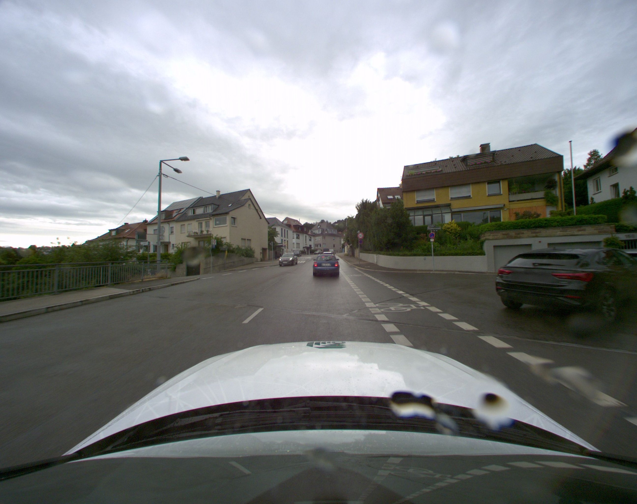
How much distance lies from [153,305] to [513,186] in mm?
28611

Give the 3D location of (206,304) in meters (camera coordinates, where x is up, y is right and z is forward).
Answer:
(-1.69, -3.75, 7.67)

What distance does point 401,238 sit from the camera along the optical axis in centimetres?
2157

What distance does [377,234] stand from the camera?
24740 mm

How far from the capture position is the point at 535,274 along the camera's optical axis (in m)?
5.23

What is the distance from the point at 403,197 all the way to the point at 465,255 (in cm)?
994

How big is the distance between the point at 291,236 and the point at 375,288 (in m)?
62.6

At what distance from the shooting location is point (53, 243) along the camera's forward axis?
15325 millimetres

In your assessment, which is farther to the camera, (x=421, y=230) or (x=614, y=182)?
(x=614, y=182)

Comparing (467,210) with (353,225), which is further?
(353,225)

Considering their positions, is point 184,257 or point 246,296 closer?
point 246,296

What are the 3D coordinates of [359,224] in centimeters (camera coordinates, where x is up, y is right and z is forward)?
(365, 530, 3418)

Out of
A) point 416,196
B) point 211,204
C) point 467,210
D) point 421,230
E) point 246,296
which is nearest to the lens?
point 246,296

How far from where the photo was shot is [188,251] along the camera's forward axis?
102ft

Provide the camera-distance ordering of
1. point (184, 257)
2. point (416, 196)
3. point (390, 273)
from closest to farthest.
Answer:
point (390, 273)
point (416, 196)
point (184, 257)

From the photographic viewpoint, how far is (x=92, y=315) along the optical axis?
261 inches

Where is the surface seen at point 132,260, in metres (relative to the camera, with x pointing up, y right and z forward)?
(-0.68, -12.73, 15.91)

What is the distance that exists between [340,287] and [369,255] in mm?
19754

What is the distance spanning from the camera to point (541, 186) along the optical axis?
23675 mm

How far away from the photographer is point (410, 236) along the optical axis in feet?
68.9

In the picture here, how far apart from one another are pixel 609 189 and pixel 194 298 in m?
40.7

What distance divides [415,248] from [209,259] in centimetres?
2346

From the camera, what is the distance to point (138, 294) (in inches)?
413
